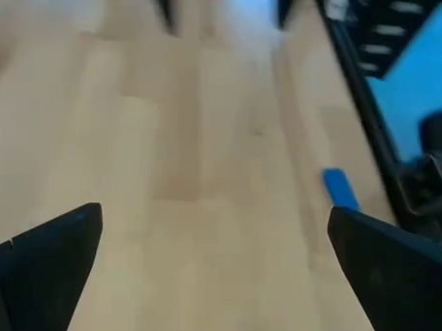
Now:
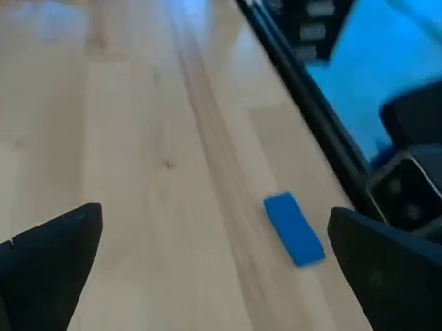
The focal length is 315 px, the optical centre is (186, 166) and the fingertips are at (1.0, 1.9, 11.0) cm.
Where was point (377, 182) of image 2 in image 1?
[406, 173]
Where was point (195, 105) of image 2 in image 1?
[279, 95]
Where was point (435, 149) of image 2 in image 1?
out of view
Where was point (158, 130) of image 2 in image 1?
[252, 108]
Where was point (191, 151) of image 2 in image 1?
[274, 127]
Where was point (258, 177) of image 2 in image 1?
[320, 155]
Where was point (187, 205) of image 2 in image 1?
[269, 163]
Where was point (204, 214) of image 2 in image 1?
[280, 171]
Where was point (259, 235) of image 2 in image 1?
[316, 193]
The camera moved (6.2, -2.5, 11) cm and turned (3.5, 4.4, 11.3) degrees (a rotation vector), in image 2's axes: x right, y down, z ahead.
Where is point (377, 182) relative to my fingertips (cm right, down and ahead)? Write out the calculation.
In image 1: (406, 173)
Lens distortion: small
Without the rotation = (406, 173) rotated by (-3.5, -4.4, -11.3) degrees = (371, 152)
Parallax in y = 152 − 182 = -30 px
Pixels from centre = 152 − 166 = -14 px
Depth = (focal length × move down − pixels from centre × move ahead) ÷ parallax = (315 × (-2.5) − (-14) × 11) ÷ (-30) = (-787.5 − (-154)) ÷ (-30) = -633.5 ÷ (-30) = 21.1 cm
Right of the camera = (x − centre x) × depth ÷ focal length = (377 − 186) × 21.1 ÷ 315 = 12.8 cm
Down from the camera = (y − centre y) × depth ÷ focal length = (182 − 166) × 21.1 ÷ 315 = 1.1 cm
Offset = (right, down, depth) − fingertips = (12.8, 1.1, 21.1) − (1.0, 1.9, 11.0) = (11.8, -0.8, 10.1) cm
Would the fingertips close on that exact spot? no
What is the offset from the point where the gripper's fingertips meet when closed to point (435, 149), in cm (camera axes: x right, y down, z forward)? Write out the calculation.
In image 1: out of view, so can't triangulate
Depth ≈ 18.2 cm
Right of the camera ≈ 14.6 cm
Down from the camera ≈ -1.0 cm
Offset = (right, down, depth) − fingertips = (14.6, -1.0, 18.2) − (1.0, 1.9, 11.0) = (13.6, -2.9, 7.2) cm
Would the fingertips close on that exact spot? no
